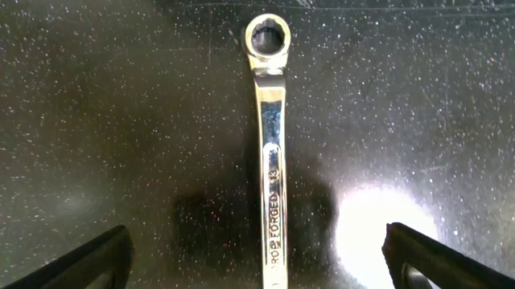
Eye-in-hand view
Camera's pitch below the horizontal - 86 deg
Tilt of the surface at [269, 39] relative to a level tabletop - 1 deg
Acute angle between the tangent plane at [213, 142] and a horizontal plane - 0 deg
